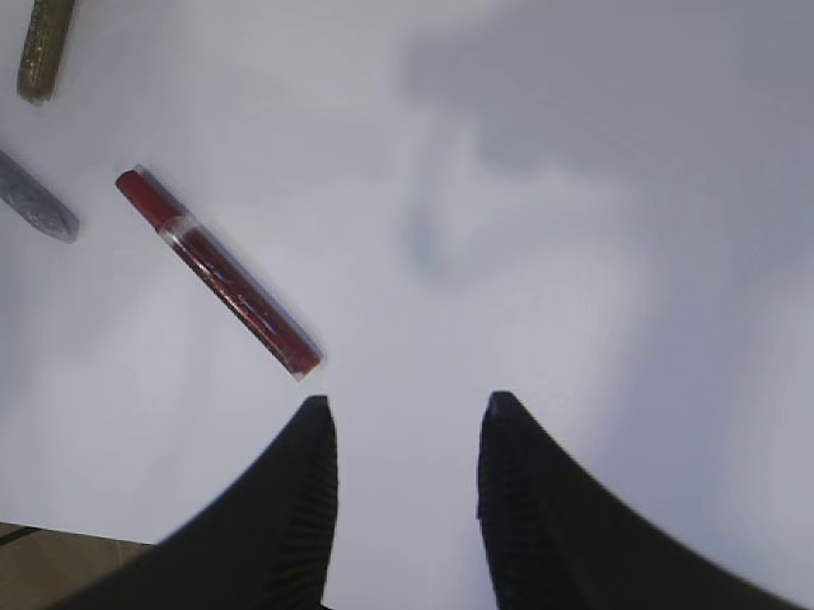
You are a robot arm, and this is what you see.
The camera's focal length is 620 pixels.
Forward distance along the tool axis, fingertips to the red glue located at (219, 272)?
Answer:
Approx. 175 mm.
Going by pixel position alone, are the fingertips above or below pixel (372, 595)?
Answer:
Above.
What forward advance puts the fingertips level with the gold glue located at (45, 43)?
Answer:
Approx. 227 mm.
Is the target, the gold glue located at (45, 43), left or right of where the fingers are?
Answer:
Left.
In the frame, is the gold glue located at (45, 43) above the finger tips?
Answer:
Yes.
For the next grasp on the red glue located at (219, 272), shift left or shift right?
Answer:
Left.
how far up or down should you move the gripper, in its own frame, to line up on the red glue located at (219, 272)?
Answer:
Down by 46 mm.
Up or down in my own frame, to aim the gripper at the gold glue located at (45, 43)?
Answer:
Up.
